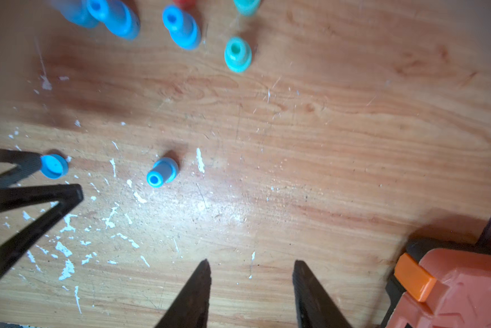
remaining stroke from the fingertips to the blue cap seen at column 54, row 166: 131mm.
the blue cap seen at column 54, row 166 L/R of the fingertips: Left.
